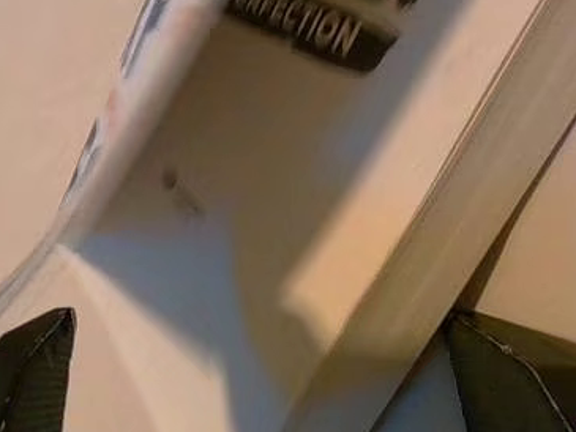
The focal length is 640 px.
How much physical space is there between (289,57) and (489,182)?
0.150 ft

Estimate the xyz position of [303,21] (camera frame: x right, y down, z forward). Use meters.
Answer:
(0.003, -0.036, 0.123)

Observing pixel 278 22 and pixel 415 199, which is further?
pixel 278 22

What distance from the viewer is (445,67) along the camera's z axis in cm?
9.1

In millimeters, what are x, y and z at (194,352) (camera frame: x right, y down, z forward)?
(-18, 27, 124)

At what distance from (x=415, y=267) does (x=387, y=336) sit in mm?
12

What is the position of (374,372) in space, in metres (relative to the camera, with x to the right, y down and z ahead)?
(0.014, 0.025, 0.104)

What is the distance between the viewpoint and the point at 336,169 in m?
0.103

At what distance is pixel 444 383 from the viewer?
0.107 metres

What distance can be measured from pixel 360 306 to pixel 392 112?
0.094 feet

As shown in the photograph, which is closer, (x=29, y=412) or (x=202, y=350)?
(x=29, y=412)

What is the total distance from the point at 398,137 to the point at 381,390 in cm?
4.1

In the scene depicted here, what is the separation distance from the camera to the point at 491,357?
0.300 ft

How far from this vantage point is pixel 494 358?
9.1cm

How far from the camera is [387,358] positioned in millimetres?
103

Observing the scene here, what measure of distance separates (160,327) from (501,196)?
76mm

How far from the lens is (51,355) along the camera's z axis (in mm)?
91

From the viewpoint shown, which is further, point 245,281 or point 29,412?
point 245,281

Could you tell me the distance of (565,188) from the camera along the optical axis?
0.326ft

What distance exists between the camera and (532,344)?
0.089 meters

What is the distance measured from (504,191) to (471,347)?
0.077ft
